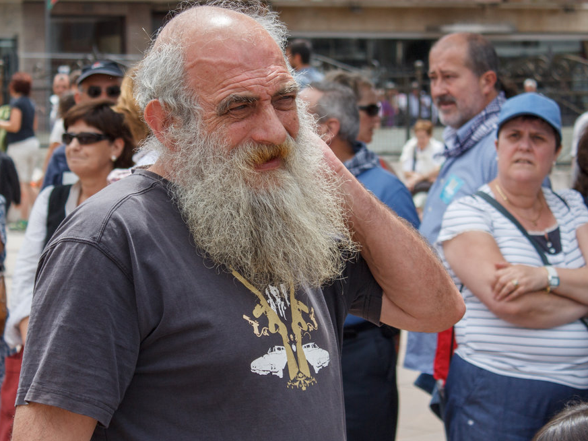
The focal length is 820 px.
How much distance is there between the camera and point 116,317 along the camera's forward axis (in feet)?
5.08

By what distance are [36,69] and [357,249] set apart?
15.6 metres

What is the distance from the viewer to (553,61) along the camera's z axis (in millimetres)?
15286

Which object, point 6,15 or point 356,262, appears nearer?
point 356,262

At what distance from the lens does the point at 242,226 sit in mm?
1756

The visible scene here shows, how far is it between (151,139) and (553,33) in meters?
23.8

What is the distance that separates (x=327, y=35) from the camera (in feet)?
74.1

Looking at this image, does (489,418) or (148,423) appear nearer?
(148,423)

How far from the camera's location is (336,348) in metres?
1.88

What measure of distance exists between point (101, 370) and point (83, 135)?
93.2 inches

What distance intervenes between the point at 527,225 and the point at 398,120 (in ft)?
40.7

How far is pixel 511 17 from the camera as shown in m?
23.5

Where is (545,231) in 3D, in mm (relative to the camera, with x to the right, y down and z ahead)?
(1027, 47, 3312)

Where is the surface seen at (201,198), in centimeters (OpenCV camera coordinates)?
(-19, -5, 173)

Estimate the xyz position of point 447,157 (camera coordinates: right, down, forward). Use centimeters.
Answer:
(78, -32, 414)

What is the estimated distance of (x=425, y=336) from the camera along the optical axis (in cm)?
386

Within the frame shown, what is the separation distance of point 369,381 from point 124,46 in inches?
780

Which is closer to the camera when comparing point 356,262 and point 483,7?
point 356,262

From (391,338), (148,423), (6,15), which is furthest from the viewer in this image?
(6,15)

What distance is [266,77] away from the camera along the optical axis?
176 centimetres

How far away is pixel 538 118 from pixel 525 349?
963 millimetres

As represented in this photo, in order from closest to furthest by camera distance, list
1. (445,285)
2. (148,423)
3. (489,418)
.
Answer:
1. (148,423)
2. (445,285)
3. (489,418)

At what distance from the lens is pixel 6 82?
53.0 ft
